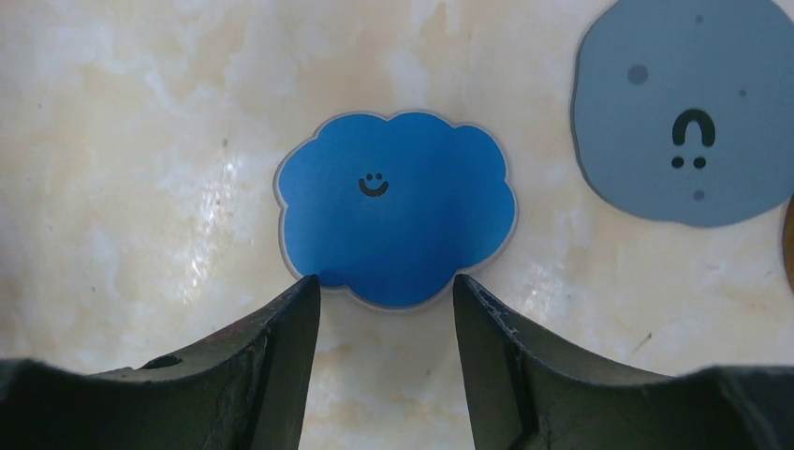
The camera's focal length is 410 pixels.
The grey-blue coaster at (688, 112) is how far from the camera? 14.0 centimetres
Confirm or deny: the bright blue scalloped coaster at (395, 207) is wider than 15 centimetres. no
Compute the depth of the bright blue scalloped coaster at (395, 207) in camera coordinates. 14.9 centimetres
how far between the bright blue scalloped coaster at (395, 207) and the grey-blue coaster at (688, 112) 10.8 centimetres
